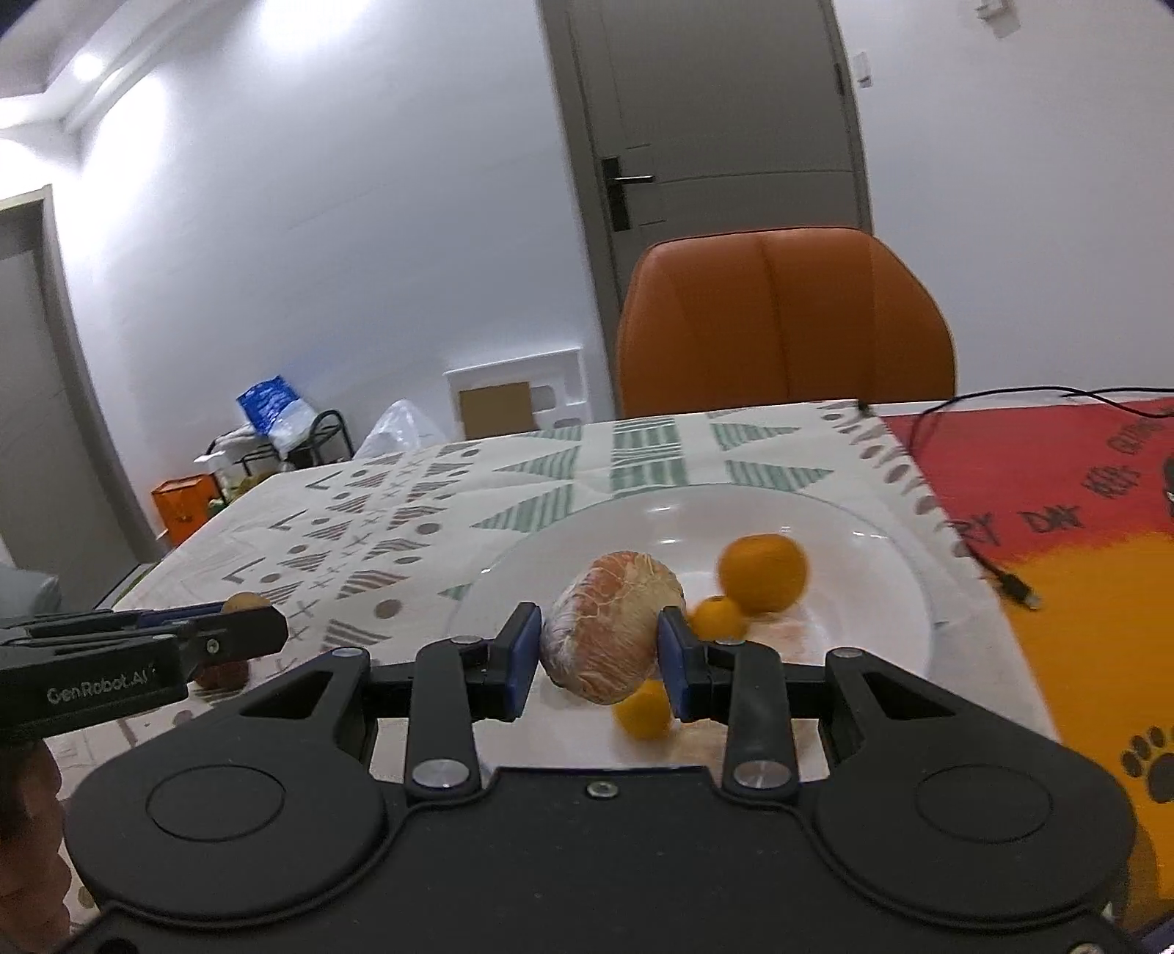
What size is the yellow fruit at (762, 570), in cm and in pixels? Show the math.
Physical span ~ 3.5 cm
Opposite edges: (757, 535), (769, 611)
Span in the image = sqrt((769 - 757)**2 + (611 - 535)**2) = 77 px
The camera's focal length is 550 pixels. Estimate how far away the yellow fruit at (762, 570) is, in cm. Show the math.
Distance from the camera = focal length * physical span / span in the image = 550 * 3.5 / 77 = 25.0 cm
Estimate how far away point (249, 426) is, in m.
1.813
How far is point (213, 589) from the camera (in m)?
0.365
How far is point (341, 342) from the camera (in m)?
1.752
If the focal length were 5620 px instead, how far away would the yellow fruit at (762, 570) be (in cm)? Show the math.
Distance from the camera = focal length * physical span / span in the image = 5620 * 3.5 / 77 = 255.5 cm
